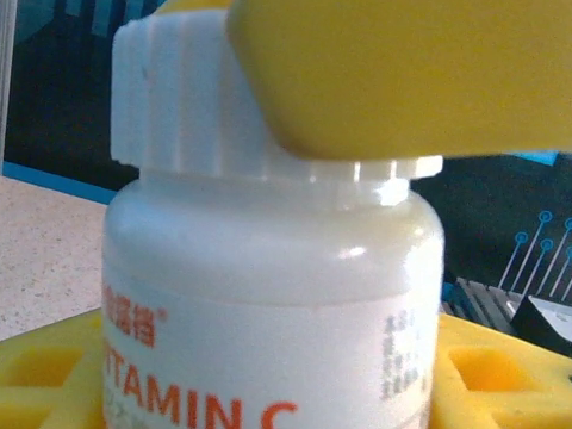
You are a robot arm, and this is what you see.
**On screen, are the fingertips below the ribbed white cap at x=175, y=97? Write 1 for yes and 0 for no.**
1.

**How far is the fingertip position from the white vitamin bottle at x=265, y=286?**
Approx. 5.4 centimeters.

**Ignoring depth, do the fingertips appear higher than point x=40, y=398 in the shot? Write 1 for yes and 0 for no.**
1.

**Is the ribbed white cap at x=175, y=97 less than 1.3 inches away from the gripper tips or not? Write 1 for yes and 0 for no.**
0

